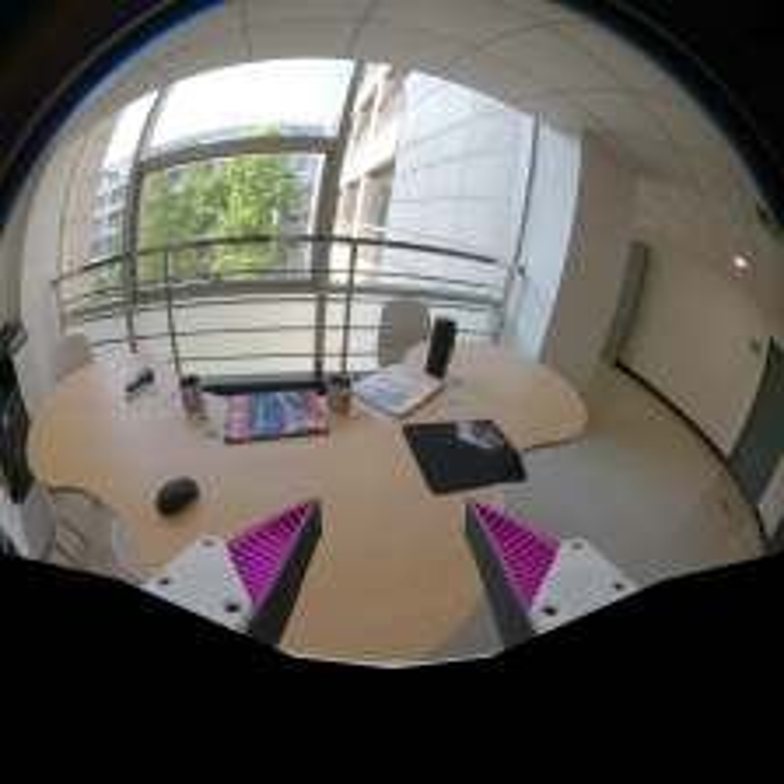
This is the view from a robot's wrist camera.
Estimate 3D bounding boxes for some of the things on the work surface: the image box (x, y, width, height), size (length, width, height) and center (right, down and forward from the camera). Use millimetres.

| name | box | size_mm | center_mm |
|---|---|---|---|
| black computer mouse | [158, 476, 42, 38] | [104, 52, 34] | [-437, 216, 479] |

